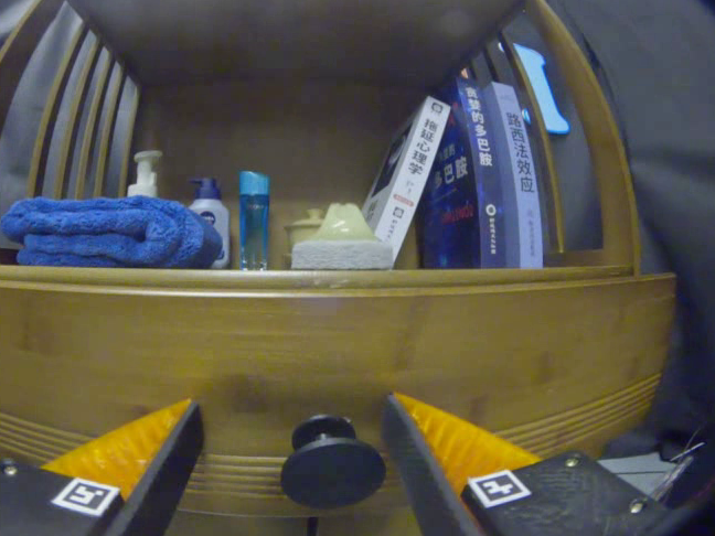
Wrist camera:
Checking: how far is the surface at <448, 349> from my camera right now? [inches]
About 7.0 in from the camera.
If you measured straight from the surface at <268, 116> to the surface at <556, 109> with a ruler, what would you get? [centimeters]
It comes to 71.4 cm.
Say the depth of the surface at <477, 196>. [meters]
0.388 m.
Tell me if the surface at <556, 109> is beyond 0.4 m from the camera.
yes
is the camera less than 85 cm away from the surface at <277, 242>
yes
